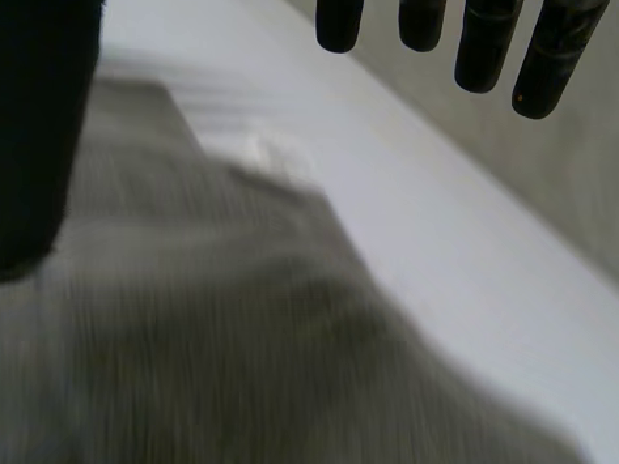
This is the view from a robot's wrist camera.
What's the camera depth reading for the surface at [470, 130]?
~0.67 m
What's the camera depth reading for the surface at [386, 119]?
~0.63 m
What's the camera depth reading for the surface at [415, 243]?
~0.41 m
What's the camera depth reading for the surface at [458, 412]?
~0.28 m
What's the camera depth reading for the surface at [564, 286]?
~0.52 m
What's the camera depth reading for the surface at [299, 178]?
~0.39 m
What depth would a depth sensor at the camera report for the surface at [450, 390]?
~0.30 m
